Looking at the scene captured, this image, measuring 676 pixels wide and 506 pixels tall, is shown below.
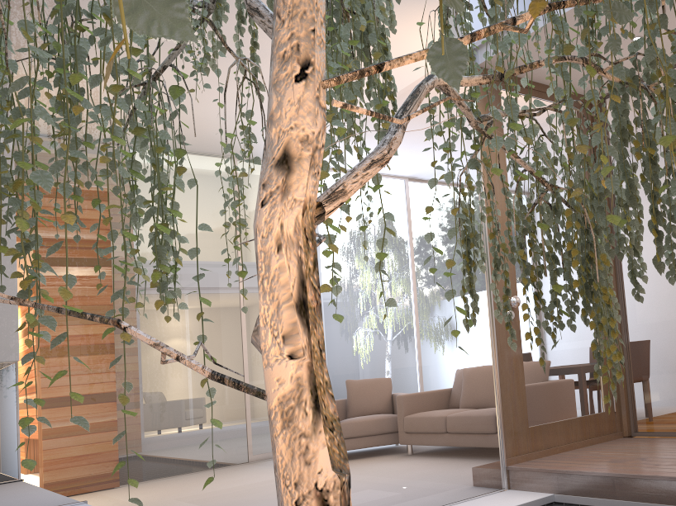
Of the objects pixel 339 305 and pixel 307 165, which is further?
pixel 339 305

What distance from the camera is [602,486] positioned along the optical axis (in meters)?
3.26

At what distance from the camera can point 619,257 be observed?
1.71m

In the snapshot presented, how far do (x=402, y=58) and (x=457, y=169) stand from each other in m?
3.20

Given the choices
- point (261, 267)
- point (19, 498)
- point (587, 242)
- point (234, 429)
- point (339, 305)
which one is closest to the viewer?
point (261, 267)

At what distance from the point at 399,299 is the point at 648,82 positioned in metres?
2.46

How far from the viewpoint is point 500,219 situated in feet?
13.9

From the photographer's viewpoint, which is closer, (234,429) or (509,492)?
(234,429)

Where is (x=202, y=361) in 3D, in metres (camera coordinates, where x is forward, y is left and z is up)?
(3.30, 0.56, -0.48)

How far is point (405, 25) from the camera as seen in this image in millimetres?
4158

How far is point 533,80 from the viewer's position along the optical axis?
15.0ft

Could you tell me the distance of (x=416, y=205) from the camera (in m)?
3.97

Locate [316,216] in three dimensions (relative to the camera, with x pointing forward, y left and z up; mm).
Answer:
(1050, 28, 51)

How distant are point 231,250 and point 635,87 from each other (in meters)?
2.39

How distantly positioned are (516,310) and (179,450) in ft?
6.60

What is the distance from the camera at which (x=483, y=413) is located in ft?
12.9

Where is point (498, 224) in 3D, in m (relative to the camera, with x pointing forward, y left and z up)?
(1.93, -0.44, 0.08)

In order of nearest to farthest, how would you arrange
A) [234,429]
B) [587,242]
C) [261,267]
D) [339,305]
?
[261,267]
[587,242]
[234,429]
[339,305]

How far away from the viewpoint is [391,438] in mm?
3634

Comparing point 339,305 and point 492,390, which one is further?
point 492,390

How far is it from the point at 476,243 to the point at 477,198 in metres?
2.27

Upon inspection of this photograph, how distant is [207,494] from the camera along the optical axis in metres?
3.20

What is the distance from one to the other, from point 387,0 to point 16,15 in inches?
69.4
